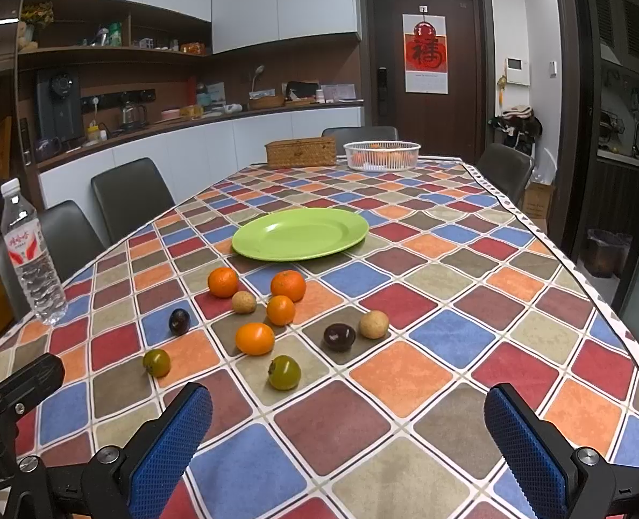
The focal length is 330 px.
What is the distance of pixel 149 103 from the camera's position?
1780 millimetres

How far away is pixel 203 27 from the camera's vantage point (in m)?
1.818

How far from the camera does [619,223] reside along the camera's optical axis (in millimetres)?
1557

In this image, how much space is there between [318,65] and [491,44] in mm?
1268

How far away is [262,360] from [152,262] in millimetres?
345

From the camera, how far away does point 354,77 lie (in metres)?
2.106

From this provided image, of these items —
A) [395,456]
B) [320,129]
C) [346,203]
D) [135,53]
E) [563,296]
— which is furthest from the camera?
[320,129]

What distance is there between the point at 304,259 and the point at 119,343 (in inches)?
10.11

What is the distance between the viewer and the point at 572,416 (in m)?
0.183

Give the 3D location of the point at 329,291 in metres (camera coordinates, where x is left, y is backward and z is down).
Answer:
(-0.012, -0.390, 0.038)

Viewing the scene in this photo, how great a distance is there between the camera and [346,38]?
1868mm

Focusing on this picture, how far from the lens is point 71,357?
30.5cm

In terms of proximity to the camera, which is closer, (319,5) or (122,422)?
(122,422)

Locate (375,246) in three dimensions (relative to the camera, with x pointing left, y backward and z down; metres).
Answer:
(-0.083, -0.490, -0.019)

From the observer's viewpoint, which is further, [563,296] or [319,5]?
[319,5]

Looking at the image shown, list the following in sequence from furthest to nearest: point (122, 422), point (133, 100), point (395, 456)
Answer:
1. point (133, 100)
2. point (122, 422)
3. point (395, 456)

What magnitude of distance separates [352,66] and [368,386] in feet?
7.736

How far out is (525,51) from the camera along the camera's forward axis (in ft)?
5.654

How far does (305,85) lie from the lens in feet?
7.064

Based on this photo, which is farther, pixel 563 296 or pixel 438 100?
pixel 438 100

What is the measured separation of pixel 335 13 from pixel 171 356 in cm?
217.1

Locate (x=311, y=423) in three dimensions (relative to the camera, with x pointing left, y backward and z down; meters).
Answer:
(0.008, -0.224, 0.120)

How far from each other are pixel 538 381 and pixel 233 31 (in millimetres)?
2454
